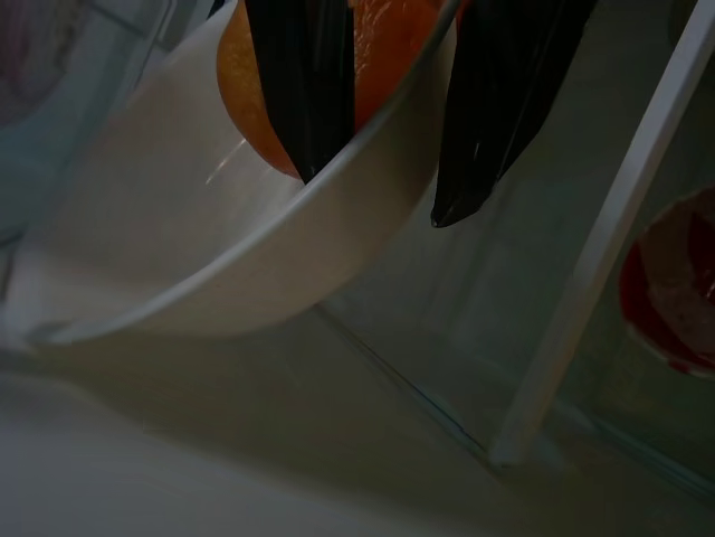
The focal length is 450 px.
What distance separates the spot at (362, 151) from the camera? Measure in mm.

Roughly 71 mm

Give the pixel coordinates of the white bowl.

(256, 257)

